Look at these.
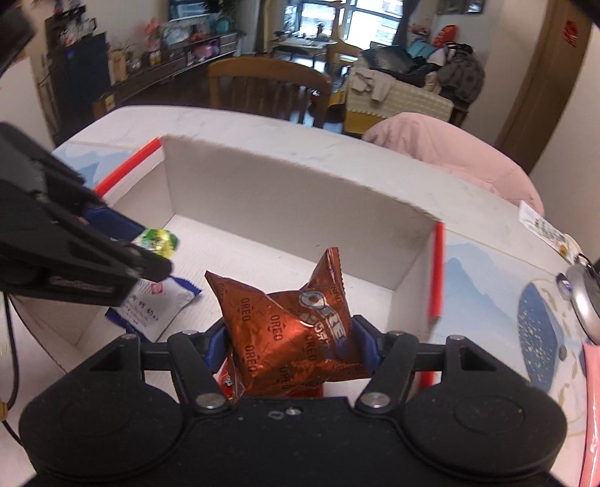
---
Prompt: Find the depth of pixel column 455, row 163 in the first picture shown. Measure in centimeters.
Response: 55.2

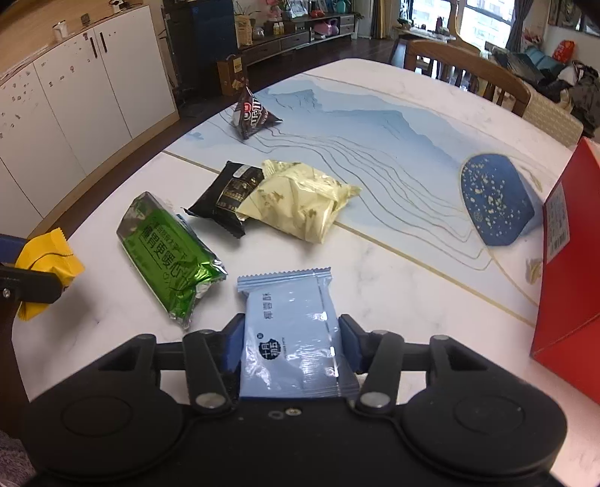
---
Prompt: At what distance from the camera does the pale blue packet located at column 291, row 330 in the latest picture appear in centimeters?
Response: 13.0

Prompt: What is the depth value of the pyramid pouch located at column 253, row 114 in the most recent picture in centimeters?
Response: 27.5

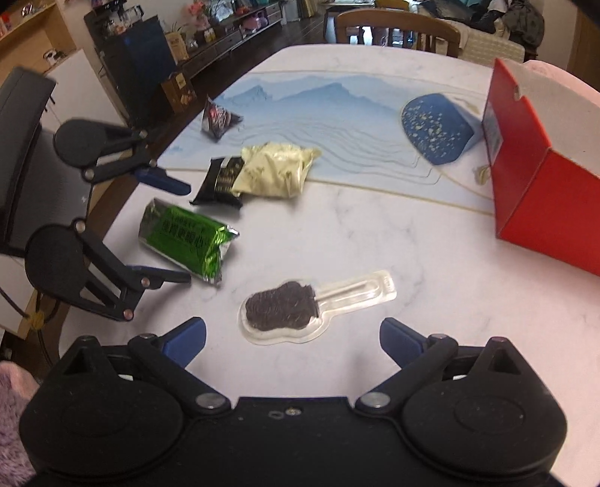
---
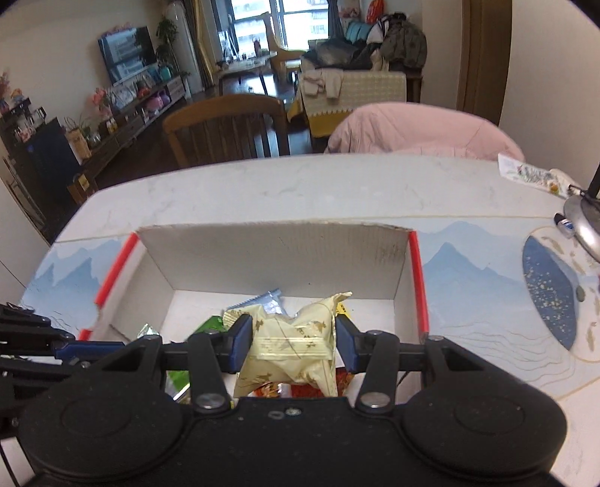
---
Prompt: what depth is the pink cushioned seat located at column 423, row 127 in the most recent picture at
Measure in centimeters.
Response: 55.4

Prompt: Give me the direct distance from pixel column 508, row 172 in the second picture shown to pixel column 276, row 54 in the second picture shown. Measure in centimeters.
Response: 277.5

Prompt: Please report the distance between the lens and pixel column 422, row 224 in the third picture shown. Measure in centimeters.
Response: 22.5

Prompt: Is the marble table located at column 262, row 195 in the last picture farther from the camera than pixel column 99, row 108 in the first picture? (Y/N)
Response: N

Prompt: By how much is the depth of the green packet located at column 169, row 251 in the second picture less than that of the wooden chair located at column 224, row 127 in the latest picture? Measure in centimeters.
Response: 77.1

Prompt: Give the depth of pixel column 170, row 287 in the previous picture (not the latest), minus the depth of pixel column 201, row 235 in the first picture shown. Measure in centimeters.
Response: -7.1

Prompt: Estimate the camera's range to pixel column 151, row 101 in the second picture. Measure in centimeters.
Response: 152.6

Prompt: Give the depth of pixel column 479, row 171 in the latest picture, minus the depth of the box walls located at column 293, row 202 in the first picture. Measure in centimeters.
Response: 17.8

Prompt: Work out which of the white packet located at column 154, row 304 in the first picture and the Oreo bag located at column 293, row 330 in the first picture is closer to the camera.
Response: Oreo bag

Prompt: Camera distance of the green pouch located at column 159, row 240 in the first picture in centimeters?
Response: 17.8

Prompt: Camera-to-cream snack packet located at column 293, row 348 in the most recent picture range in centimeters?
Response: 12.5

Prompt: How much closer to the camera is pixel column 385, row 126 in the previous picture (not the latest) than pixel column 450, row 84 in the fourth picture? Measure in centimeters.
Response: 115.3

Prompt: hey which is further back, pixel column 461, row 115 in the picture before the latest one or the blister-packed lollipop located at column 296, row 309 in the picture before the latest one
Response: pixel column 461, row 115 in the picture before the latest one

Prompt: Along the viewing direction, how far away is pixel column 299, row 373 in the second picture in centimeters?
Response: 11.2

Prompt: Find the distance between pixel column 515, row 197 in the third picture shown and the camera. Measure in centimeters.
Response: 17.3

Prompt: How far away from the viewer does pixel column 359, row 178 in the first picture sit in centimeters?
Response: 40.7

